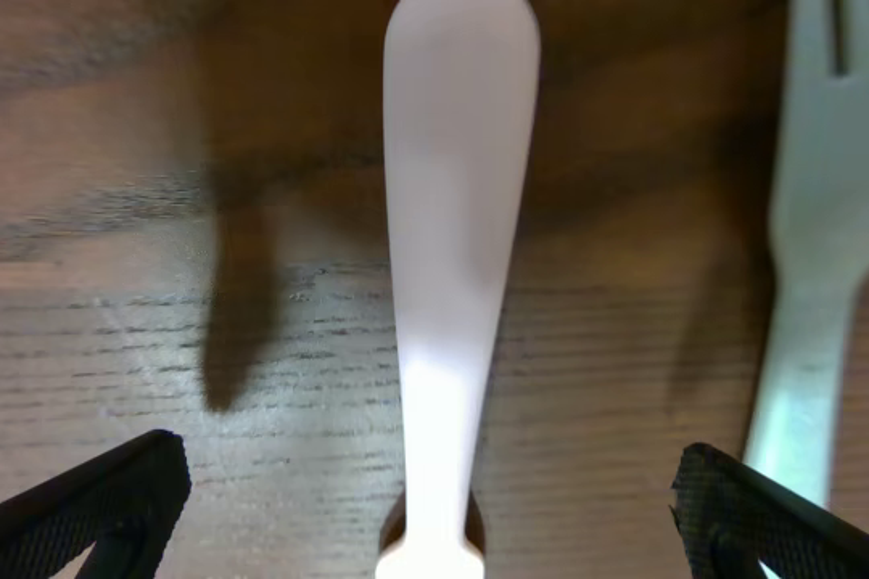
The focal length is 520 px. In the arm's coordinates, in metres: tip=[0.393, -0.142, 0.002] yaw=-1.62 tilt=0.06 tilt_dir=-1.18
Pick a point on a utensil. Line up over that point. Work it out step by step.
Utensil: at (461, 42)
Where the gripper would land: (423, 450)
Offset right in the image ≈ 0.004 m
Offset up in the image ≈ 0.072 m
Image right, in the arm's axes = (cos(yaw), sin(yaw)) = (cos(-1.62), sin(-1.62)) = (-0.049, -0.999)
Image up, in the arm's axes = (-sin(yaw), cos(yaw)) = (0.999, -0.049)
Move = offset right * image right + offset up * image up = 0.004 * (-0.049, -0.999) + 0.072 * (0.999, -0.049) = (0.072, -0.008) m
Target = tip + move = (0.393, -0.142) + (0.072, -0.008) = (0.465, -0.150) m
Distance to move = sqrt(0.072^2 + (-0.008)^2) = 0.072 m
Lined up to begin with (within 0.02 m)? 0.072 >= 0.02, so no
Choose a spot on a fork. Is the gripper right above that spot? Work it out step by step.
Fork: at (861, 143)
Where the gripper would land: (423, 450)
Offset right in the image ≈ 0.062 m
Offset up in the image ≈ 0.059 m
Image right, in the arm's axes = (cos(yaw), sin(yaw)) = (cos(-1.62), sin(-1.62)) = (-0.049, -0.999)
Image up, in the arm's axes = (-sin(yaw), cos(yaw)) = (0.999, -0.049)
Move = offset right * image right + offset up * image up = 0.062 * (-0.049, -0.999) + 0.059 * (0.999, -0.049) = (0.056, -0.065) m
Target = tip + move = (0.393, -0.142) + (0.056, -0.065) = (0.449, -0.207) m
Distance to move = sqrt(0.056^2 + (-0.065)^2) = 0.086 m
Lined up (within 0.02 m)? 0.086 >= 0.02, so no
